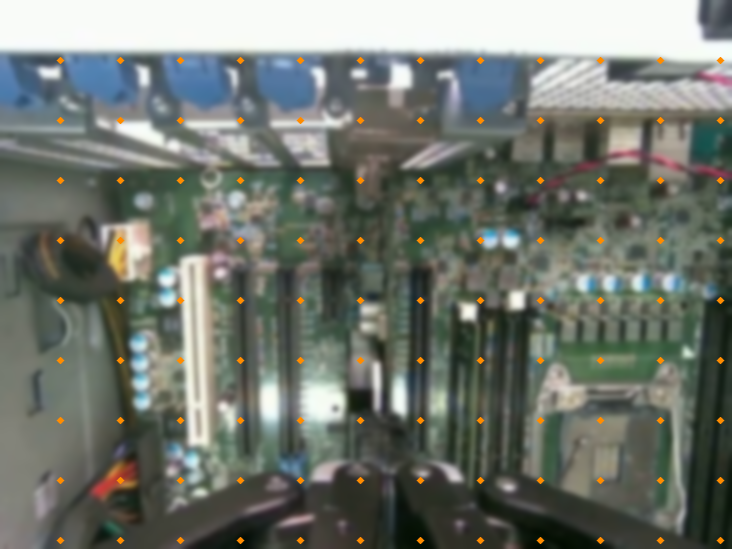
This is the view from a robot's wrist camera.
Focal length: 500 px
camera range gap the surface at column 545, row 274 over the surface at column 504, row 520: 13.9cm
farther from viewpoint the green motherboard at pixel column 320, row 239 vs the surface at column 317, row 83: the green motherboard at pixel column 320, row 239
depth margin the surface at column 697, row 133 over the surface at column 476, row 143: 8.7cm
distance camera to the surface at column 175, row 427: 23.0cm
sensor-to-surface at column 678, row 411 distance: 24.6cm
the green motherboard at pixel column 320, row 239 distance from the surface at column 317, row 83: 11.8cm
